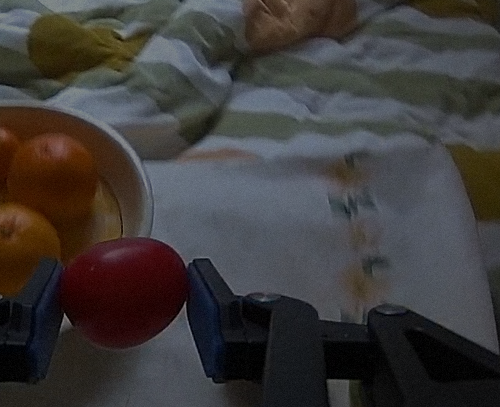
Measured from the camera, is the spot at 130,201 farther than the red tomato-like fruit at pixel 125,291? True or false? true
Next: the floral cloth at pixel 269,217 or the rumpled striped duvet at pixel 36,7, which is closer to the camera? Should be the floral cloth.
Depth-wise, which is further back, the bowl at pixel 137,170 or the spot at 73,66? The spot at 73,66, it's more distant.
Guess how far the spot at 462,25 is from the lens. Depth: 914 millimetres.
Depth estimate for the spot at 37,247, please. I'd say 290 millimetres.
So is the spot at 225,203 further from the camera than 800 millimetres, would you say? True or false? false
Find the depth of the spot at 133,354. Roughly 308 millimetres from the viewpoint.
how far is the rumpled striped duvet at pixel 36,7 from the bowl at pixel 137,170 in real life That's roughly 537 millimetres.
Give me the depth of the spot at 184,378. The spot at 184,378 sits about 304 millimetres away.
